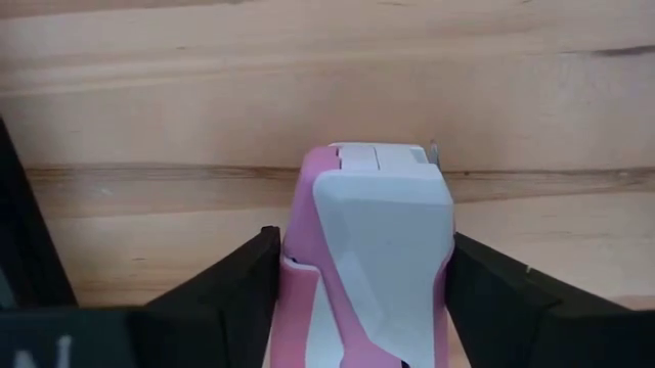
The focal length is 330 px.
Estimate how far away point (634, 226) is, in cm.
11.6
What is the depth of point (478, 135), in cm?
10.6
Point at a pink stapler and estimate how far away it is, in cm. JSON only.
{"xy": [374, 245], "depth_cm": 8.1}
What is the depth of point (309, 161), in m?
0.091
